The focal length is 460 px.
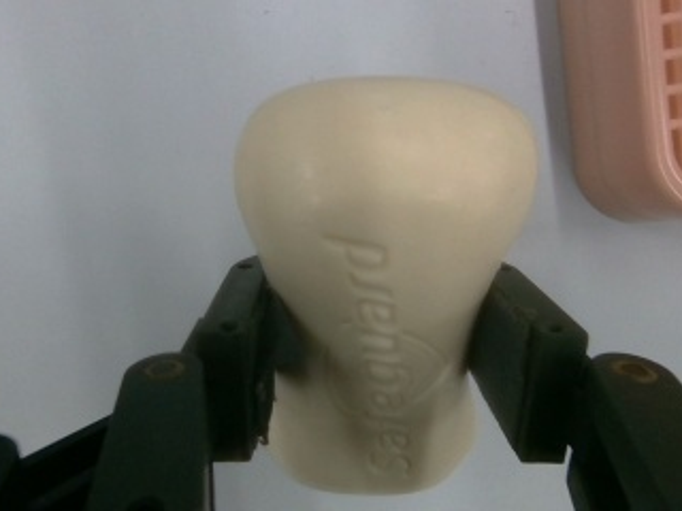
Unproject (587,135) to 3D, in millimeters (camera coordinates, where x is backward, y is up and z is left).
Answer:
(-144, 37, -75)

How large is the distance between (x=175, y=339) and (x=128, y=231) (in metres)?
0.04

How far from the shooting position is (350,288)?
79 millimetres

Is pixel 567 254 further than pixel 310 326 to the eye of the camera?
Yes

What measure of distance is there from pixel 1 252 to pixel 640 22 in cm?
20.1

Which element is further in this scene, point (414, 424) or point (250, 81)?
point (250, 81)

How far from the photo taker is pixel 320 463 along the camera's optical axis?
0.09 meters

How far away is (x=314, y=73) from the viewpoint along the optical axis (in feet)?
0.48

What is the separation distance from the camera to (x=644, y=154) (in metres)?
0.12

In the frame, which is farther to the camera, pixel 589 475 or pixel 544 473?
pixel 544 473

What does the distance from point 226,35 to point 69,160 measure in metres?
0.07

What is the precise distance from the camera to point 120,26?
0.14 m

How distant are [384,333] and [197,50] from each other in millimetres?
113

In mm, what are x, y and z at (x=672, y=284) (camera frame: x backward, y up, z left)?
(-165, -10, -116)

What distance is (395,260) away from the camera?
0.251 ft

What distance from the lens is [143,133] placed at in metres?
0.15

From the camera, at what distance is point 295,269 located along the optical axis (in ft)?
0.26

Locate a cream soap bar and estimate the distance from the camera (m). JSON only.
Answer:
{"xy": [384, 277], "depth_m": 0.078}
